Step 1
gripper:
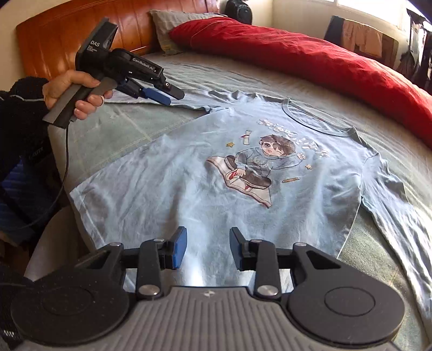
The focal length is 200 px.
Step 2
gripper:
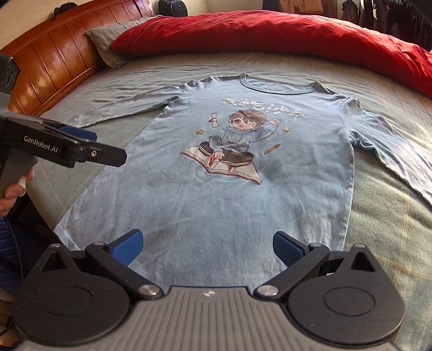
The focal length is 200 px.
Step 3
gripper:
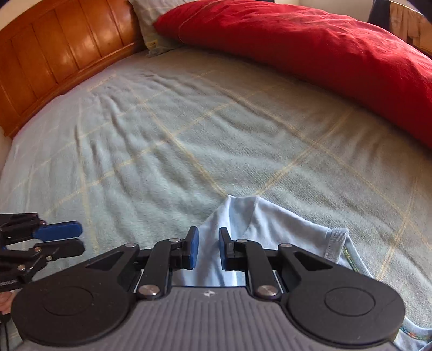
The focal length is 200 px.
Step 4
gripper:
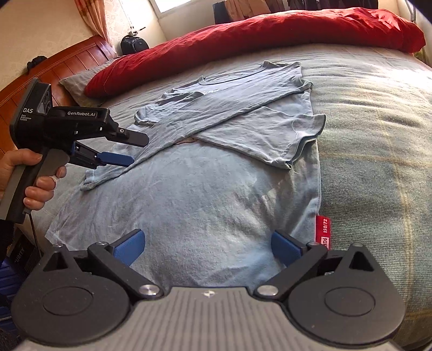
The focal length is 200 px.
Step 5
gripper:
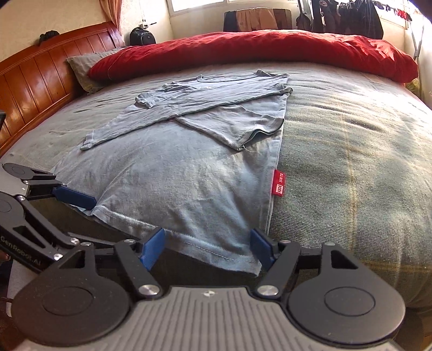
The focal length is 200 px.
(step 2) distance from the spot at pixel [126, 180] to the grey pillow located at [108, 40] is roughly 1209 mm
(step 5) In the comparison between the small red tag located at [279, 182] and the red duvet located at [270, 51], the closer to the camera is the small red tag.
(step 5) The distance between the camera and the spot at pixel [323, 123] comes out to 248 mm.
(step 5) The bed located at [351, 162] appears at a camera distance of 188 mm.
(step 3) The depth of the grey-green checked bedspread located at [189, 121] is 313 mm.
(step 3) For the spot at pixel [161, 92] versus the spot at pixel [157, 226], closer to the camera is the spot at pixel [157, 226].
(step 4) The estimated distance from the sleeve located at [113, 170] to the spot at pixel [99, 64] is 1573 mm.
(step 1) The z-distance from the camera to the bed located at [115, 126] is 433 mm.
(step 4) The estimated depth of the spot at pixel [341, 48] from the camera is 439 mm.
